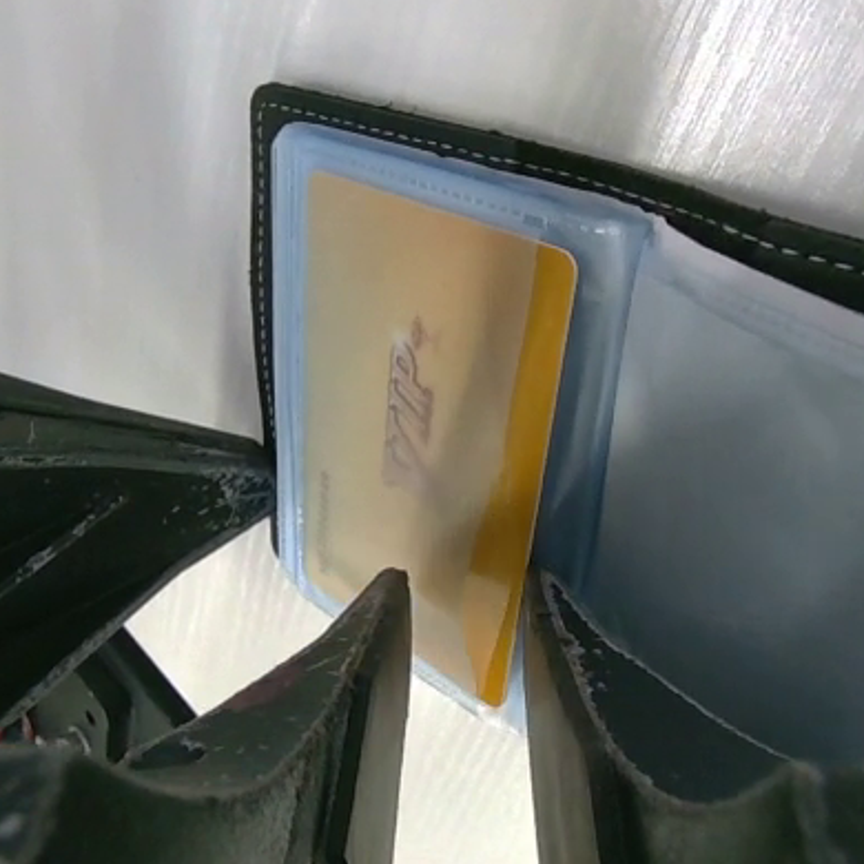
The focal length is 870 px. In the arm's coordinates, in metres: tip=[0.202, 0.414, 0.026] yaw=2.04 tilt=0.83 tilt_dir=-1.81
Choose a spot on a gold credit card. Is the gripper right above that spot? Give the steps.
Gold credit card: pixel (437, 311)
Where the gripper would land: (474, 582)
Error right in the picture ≈ -0.006 m
Error up in the picture ≈ 0.046 m
Picture right, in the arm's axes = (cos(yaw), sin(yaw)) = (cos(2.04), sin(2.04)) = (-0.452, 0.892)
Picture up, in the arm's axes = (-sin(yaw), cos(yaw)) = (-0.892, -0.452)
Move = error right × picture right + error up × picture up = -0.006 × (-0.452, 0.892) + 0.046 × (-0.892, -0.452) = (-0.038, -0.026) m
New position = tip + move = (0.202, 0.414) + (-0.038, -0.026) = (0.164, 0.388) m
Distance to move = √((-0.038)² + (-0.026)²) = 0.046 m
Lined up (within 0.02 m)? 0.046 ≥ 0.02, so no
